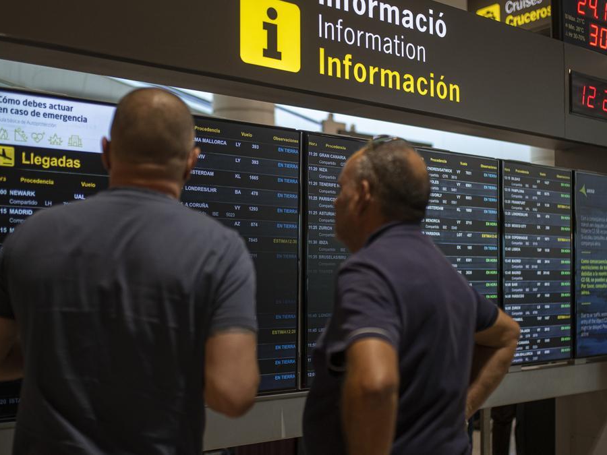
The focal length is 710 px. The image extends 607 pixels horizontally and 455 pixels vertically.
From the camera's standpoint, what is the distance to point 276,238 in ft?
9.51

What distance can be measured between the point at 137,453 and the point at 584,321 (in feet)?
11.3

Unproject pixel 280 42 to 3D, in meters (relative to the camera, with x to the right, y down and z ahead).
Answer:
(-0.09, -0.74, 2.84)

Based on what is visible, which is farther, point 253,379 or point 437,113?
point 437,113

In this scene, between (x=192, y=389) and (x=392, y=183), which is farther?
(x=392, y=183)

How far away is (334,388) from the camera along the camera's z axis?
1527 millimetres

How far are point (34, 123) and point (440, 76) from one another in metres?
1.88

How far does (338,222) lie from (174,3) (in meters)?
1.26

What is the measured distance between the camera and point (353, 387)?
1.37 meters

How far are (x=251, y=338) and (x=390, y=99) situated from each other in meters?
2.09

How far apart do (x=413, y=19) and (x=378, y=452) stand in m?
2.36

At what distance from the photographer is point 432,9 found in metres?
3.34

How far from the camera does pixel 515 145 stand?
201 inches

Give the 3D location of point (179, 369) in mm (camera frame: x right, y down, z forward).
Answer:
(-227, 258, 1302)

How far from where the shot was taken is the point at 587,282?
4188 millimetres

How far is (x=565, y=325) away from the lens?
4.06 metres

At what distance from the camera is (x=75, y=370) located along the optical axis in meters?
1.28

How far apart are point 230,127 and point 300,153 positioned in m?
0.35

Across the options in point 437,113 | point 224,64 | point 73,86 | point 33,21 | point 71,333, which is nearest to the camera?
point 71,333

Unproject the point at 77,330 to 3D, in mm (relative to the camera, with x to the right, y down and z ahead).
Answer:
(-407, 186, 1283)

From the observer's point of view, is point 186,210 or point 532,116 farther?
point 532,116

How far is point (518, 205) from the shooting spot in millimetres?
3886

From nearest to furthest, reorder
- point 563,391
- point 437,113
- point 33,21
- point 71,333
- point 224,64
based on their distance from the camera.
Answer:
point 71,333, point 33,21, point 224,64, point 437,113, point 563,391
